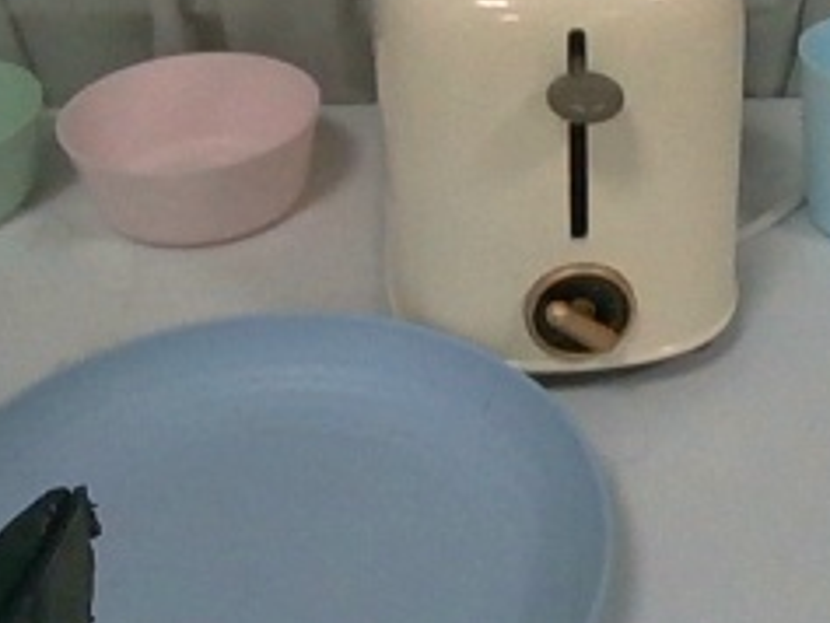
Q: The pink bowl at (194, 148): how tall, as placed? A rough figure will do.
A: 0.04 meters
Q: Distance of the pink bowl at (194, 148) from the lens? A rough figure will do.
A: 0.68 meters
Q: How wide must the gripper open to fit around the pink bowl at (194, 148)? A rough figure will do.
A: 0.11 meters
